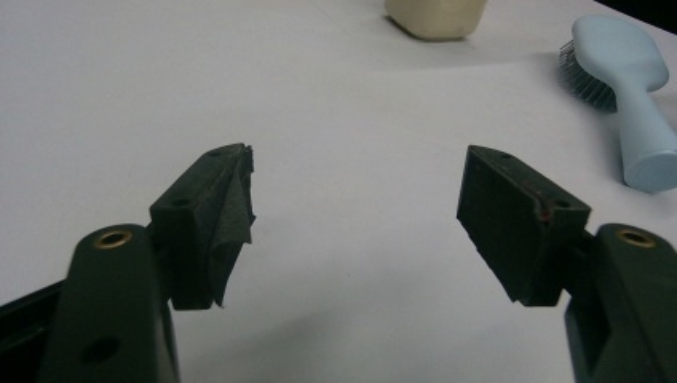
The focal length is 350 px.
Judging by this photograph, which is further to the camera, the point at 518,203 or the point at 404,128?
the point at 404,128

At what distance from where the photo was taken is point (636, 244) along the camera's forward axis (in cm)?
6.8

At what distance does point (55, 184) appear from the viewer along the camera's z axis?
0.151 m

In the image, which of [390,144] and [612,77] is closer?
[390,144]

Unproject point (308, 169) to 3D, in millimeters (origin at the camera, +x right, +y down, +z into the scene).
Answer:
(-16, -12, 183)

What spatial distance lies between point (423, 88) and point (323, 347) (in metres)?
0.214

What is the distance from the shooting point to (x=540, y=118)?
0.265m

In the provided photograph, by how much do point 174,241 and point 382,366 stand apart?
3.28 inches

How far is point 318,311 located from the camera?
0.423ft

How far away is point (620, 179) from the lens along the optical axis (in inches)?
8.80

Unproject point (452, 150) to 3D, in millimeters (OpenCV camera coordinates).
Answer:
(71, -26, 216)

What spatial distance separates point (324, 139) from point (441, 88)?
12.5cm

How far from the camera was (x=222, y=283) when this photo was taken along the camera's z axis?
8.7 centimetres

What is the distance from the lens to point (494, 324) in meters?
0.136

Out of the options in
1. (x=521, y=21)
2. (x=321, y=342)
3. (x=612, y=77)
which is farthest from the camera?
(x=521, y=21)

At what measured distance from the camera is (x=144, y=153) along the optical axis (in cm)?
17.3

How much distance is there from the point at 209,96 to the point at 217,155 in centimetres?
13.7

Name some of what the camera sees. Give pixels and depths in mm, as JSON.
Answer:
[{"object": "brush", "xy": [631, 96], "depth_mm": 246}]
